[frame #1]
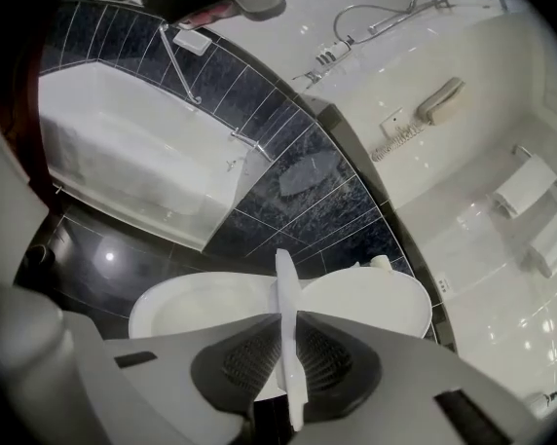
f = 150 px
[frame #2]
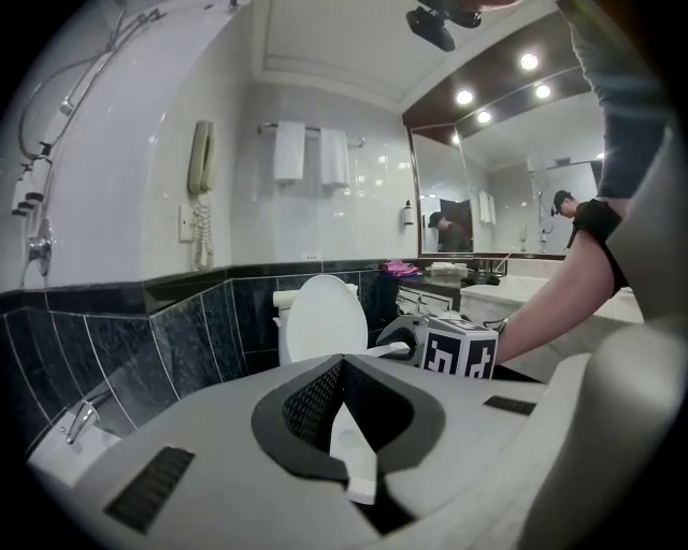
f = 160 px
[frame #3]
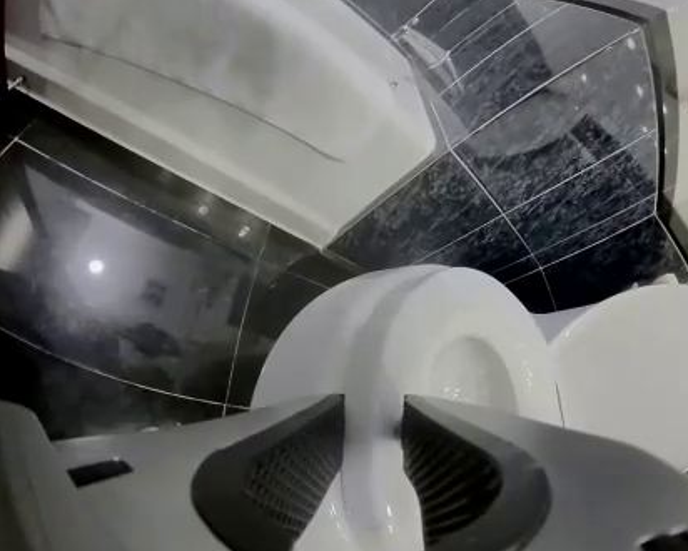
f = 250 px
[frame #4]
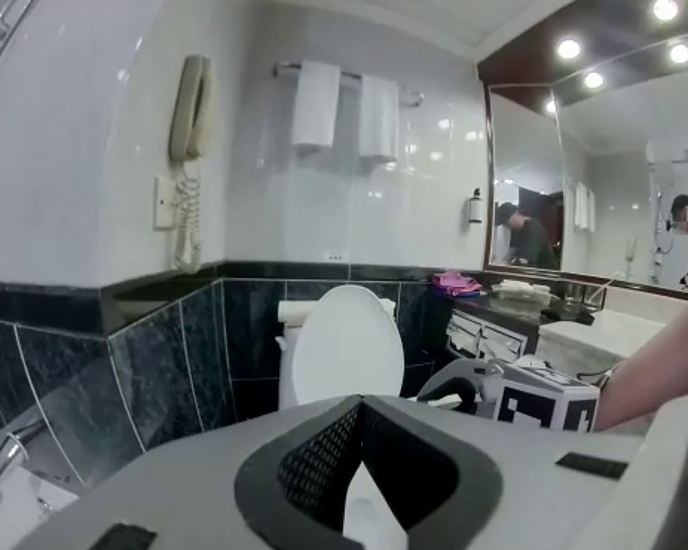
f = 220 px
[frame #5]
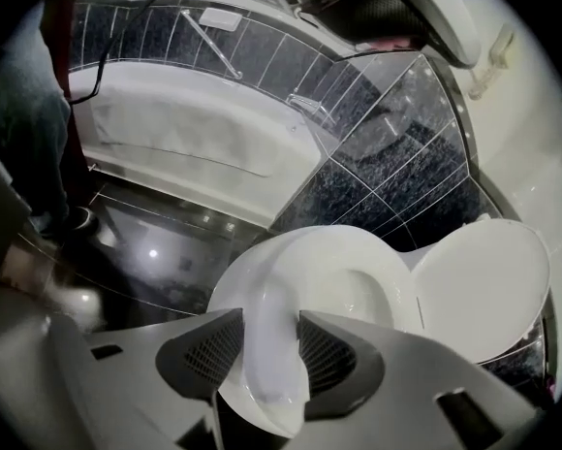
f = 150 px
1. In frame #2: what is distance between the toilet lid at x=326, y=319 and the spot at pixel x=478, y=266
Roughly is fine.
Estimated: 1001 mm.
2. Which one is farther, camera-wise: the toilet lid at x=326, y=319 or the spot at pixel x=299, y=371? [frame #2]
The toilet lid at x=326, y=319, I'd say.
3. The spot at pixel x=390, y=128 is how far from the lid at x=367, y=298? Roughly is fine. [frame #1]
Somewhere around 520 mm.
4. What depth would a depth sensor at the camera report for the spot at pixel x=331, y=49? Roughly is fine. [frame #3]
Approximately 318 mm.
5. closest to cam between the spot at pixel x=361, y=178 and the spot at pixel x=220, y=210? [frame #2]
The spot at pixel x=220, y=210 is closer.
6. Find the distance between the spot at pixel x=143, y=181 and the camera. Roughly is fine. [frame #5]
It's 448 mm away.
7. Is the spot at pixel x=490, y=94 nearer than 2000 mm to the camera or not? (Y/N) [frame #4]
Y
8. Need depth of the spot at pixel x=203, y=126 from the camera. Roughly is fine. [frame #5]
Depth: 352 mm.
